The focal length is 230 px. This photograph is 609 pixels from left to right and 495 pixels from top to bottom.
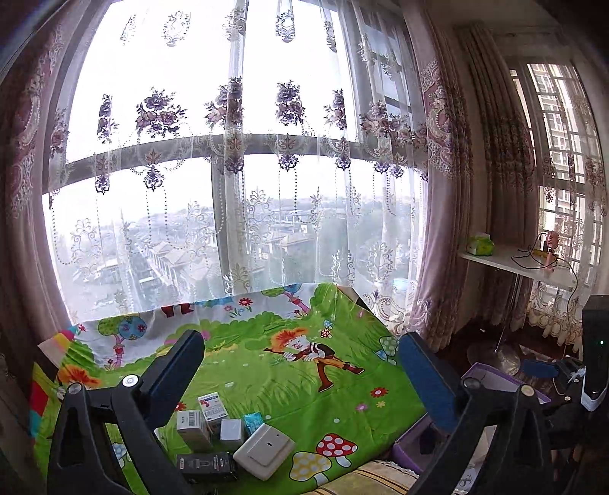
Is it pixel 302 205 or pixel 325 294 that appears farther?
pixel 302 205

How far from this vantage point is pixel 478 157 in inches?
40.02

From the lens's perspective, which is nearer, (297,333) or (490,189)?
(297,333)

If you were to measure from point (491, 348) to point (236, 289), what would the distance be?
1650 mm

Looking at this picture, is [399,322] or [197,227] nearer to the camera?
[197,227]

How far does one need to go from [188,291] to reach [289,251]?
38.4 cm

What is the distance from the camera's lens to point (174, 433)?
291 mm

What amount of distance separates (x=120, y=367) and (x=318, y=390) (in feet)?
1.698

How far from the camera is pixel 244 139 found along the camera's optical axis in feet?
2.167

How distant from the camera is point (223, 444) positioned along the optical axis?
0.875 ft

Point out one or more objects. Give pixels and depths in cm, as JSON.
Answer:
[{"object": "white box", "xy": [264, 450], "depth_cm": 25.5}]

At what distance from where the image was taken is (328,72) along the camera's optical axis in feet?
2.325

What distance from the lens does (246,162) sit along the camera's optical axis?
698mm

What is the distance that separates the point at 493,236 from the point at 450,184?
0.778m

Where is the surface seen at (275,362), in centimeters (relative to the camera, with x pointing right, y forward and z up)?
(-5.7, 51.4, -23.3)

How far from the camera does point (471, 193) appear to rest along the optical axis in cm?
100.1

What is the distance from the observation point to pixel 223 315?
2.304ft

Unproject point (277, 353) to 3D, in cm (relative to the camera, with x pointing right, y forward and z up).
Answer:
(-5.7, 55.0, -22.4)
